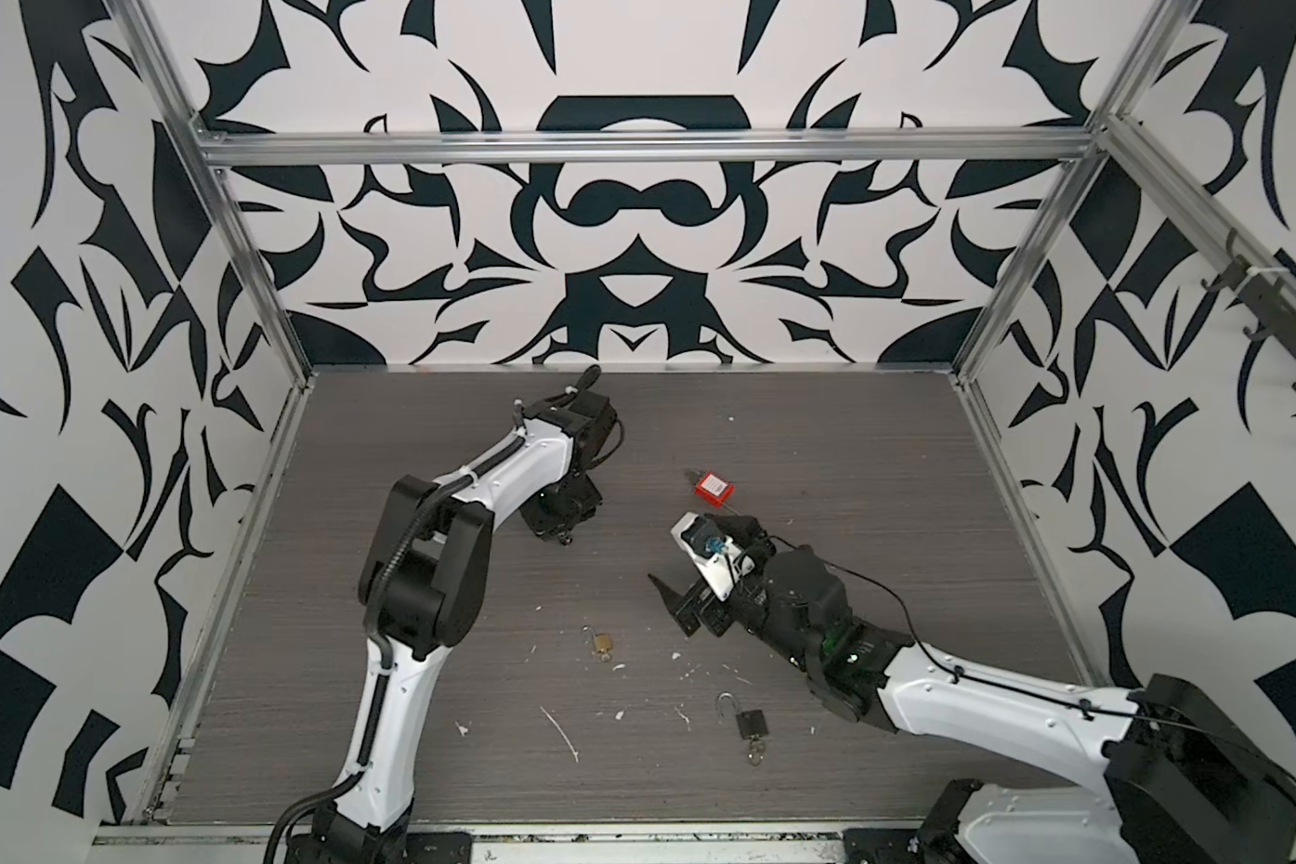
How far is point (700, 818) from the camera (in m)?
0.792
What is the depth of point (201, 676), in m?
0.930
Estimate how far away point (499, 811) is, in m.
0.798
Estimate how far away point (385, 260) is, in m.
1.116
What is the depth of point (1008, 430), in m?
1.184
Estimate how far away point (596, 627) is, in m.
0.934
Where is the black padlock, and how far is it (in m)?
(753, 726), 0.851 m
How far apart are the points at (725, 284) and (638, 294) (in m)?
0.143
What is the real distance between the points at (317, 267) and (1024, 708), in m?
1.083
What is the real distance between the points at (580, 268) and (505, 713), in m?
0.669
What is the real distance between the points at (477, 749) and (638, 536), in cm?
35.8
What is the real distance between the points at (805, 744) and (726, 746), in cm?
9.5
